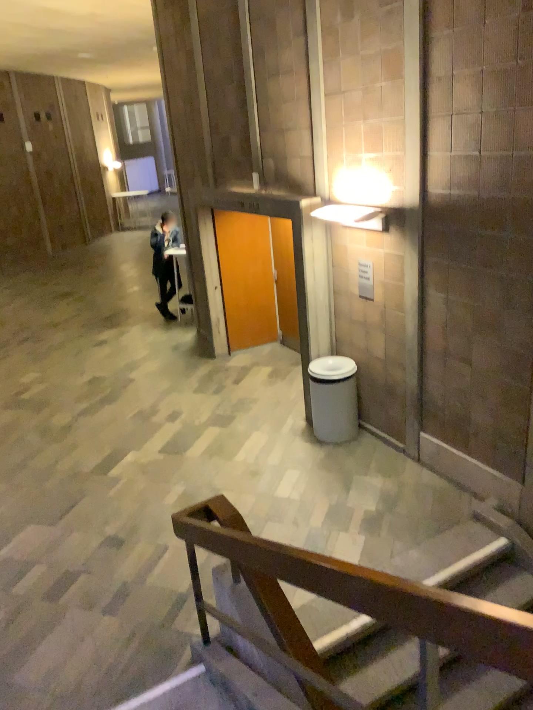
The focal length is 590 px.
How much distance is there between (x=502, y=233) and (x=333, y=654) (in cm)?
278

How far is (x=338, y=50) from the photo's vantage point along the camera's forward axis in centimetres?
468

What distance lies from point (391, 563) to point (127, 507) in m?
2.19

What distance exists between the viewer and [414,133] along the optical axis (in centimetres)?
427

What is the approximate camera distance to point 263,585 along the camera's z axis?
8.57ft

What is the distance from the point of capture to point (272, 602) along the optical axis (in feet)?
8.55

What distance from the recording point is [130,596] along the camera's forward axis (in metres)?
3.98

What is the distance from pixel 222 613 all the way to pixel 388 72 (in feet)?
12.7

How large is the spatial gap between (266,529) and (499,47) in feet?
11.9

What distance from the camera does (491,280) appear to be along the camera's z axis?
4.04 m

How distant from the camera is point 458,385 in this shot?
4.58 meters

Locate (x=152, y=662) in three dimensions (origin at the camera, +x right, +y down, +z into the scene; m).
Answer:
(-0.66, 1.84, 3.44)

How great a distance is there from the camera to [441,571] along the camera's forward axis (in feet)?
13.1

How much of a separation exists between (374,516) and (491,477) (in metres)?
0.93

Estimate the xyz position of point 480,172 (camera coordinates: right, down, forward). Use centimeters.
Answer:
(142, -116, 389)

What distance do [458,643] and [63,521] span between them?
4.21 metres

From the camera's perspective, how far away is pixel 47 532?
4.72 meters

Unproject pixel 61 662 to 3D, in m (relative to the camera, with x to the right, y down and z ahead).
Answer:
(-1.22, 1.89, 3.53)
